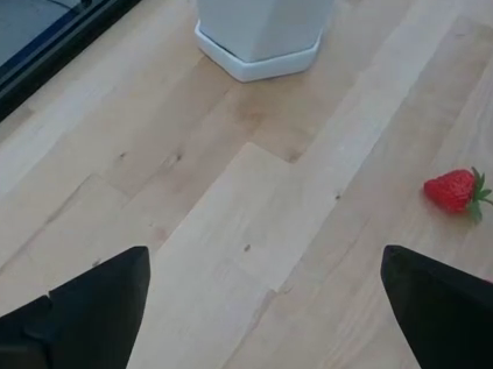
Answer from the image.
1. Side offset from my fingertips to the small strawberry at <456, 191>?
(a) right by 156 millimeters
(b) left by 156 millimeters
a
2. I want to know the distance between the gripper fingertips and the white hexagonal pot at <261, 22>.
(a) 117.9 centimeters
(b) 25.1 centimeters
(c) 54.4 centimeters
b
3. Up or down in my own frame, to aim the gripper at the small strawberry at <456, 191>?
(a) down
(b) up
a
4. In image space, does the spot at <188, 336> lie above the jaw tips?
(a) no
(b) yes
a
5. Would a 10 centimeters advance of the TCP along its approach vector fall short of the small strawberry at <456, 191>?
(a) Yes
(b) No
a
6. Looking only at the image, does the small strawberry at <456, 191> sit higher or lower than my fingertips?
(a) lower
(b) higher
b
